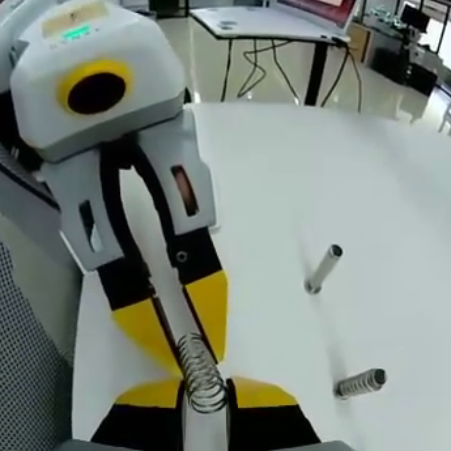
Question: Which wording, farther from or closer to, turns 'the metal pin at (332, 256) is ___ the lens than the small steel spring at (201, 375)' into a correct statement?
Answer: Farther from

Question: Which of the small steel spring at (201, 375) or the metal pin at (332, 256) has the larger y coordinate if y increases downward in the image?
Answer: The small steel spring

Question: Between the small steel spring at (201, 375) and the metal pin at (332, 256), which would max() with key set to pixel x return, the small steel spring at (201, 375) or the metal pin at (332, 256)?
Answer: The metal pin

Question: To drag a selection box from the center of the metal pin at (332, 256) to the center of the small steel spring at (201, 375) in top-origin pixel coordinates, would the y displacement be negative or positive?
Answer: Positive

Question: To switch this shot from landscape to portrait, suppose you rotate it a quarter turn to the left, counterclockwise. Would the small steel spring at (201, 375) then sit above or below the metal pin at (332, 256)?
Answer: Below

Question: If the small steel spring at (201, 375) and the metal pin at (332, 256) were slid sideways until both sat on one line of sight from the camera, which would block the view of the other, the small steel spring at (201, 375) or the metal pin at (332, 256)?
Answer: The small steel spring

